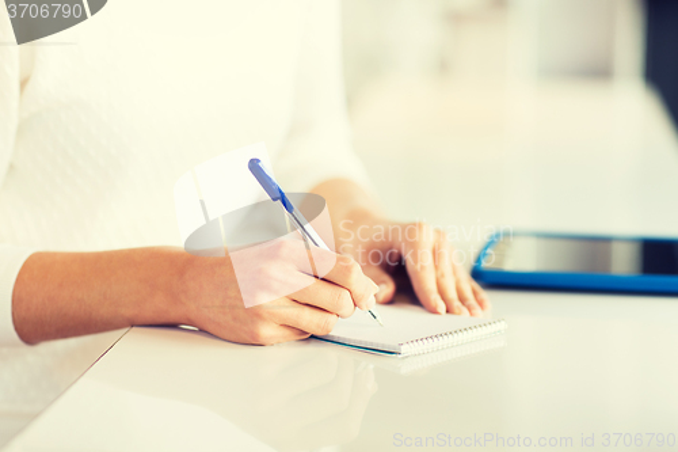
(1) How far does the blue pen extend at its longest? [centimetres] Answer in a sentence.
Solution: In real life, the blue pen is about 14.3cm long.
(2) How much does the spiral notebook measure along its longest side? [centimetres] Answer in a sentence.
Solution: Judging from the image, the spiral notebook is about 13.5cm long.
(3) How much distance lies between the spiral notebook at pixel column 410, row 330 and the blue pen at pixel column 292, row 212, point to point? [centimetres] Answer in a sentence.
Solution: A string stretched from the spiral notebook at pixel column 410, row 330 to the blue pen at pixel column 292, row 212 would measure 12.4cm.
